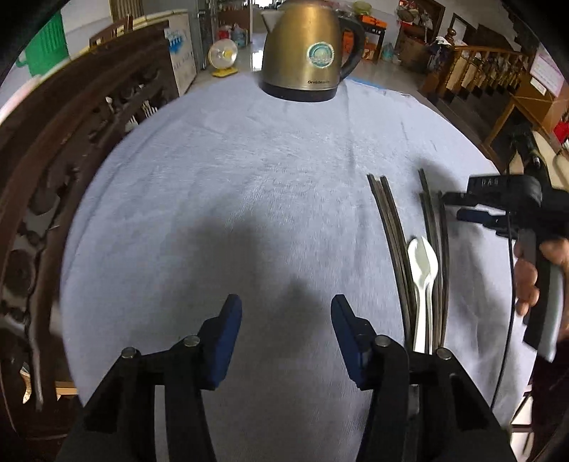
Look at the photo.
the point at [255, 332] depth value	0.172 m
the point at [429, 256] depth value	0.201 m
estimated depth of the point at [333, 134]	0.297 m
larger camera distance the point at [338, 135] or the point at [295, 285]	The point at [338, 135]
spatial distance the point at [337, 151] to the point at [429, 256]	0.182 m
the point at [337, 151] depth estimate	0.277 m
